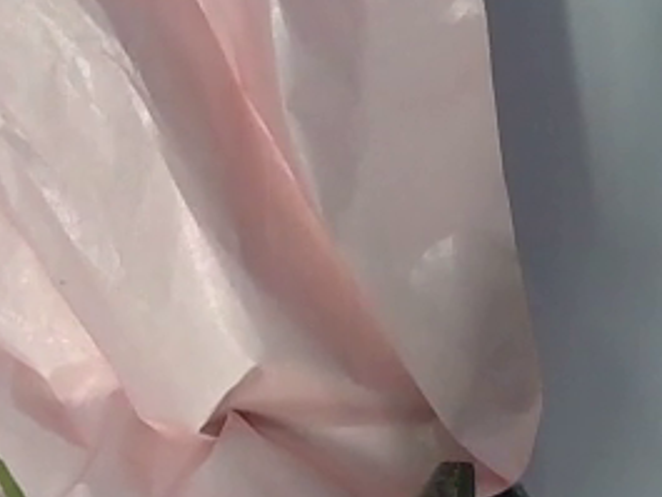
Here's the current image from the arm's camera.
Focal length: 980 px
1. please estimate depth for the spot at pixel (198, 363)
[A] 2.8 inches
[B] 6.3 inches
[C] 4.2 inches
B
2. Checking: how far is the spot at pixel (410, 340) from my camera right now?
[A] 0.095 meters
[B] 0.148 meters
B
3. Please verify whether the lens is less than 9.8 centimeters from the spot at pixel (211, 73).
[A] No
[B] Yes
A
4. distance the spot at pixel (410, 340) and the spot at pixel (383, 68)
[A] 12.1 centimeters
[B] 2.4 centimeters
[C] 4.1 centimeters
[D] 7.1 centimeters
C
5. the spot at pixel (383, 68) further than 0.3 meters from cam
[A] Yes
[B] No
B
